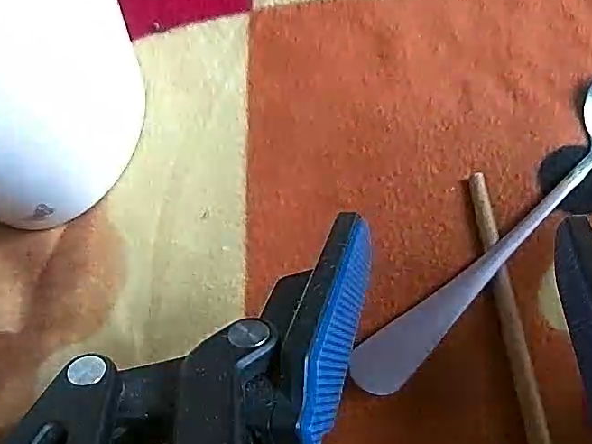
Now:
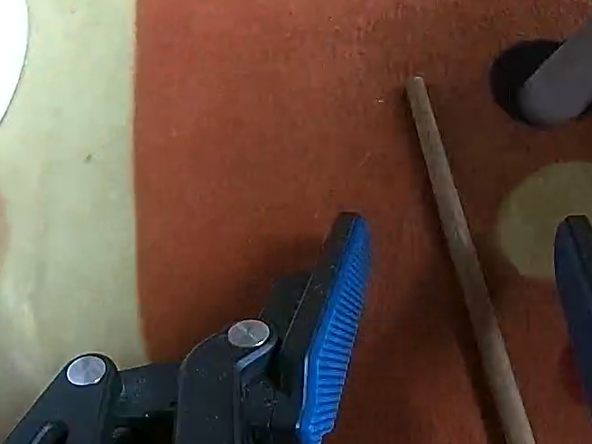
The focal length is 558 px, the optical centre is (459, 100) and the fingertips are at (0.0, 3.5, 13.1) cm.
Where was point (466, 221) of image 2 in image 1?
[511, 287]
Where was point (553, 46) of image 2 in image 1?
[589, 149]
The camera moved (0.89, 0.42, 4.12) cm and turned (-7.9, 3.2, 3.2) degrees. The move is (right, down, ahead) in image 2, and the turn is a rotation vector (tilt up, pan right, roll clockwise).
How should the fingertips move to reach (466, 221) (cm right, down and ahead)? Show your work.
In image 1: (511, 287)
Lens distortion: too large to triangulate
Depth ≈ 14.0 cm
Right of the camera = (x - centre x) * depth / focal length = (466 - 459) * 14.0 / 558 = 0.2 cm
Down from the camera = (y - centre y) * depth / focal length = (221 - 100) * 14.0 / 558 = 3.0 cm
Offset = (right, down, depth) - fingertips = (0.2, 3.0, 14.0) - (0.0, 3.5, 13.1) = (0.2, -0.5, 0.9) cm
Between the fingers? maybe
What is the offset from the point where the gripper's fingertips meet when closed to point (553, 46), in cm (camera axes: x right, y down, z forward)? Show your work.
In image 1: (589, 149)
Lens distortion: too large to triangulate
Depth ≈ 16.6 cm
Right of the camera = (x - centre x) * depth / focal length = (553 - 459) * 16.6 / 558 = 2.8 cm
Down from the camera = (y - centre y) * depth / focal length = (46 - 100) * 16.6 / 558 = -1.6 cm
Offset = (right, down, depth) - fingertips = (2.8, -1.6, 16.6) - (0.0, 3.5, 13.1) = (2.8, -5.1, 3.5) cm
Between the fingers? no
